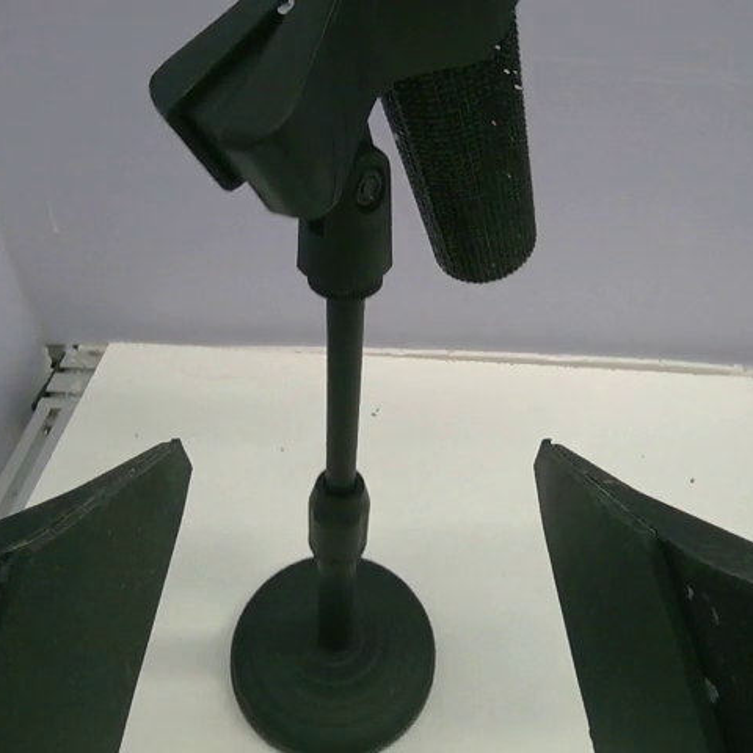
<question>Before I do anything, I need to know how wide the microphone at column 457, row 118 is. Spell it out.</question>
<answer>four centimetres</answer>
